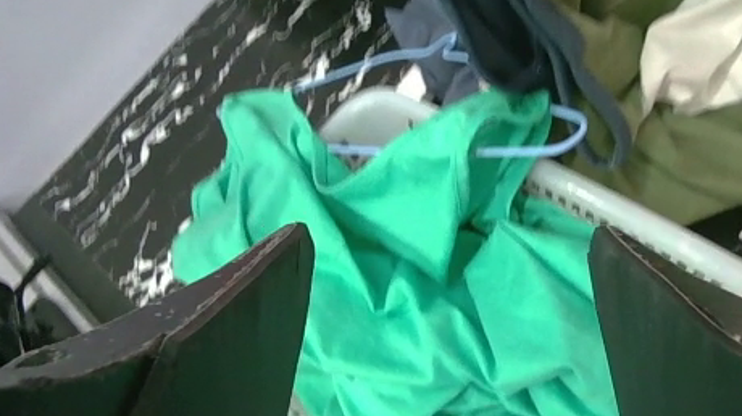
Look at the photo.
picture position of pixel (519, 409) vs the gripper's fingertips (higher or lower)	lower
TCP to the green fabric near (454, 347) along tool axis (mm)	76
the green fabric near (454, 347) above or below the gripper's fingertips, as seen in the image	below
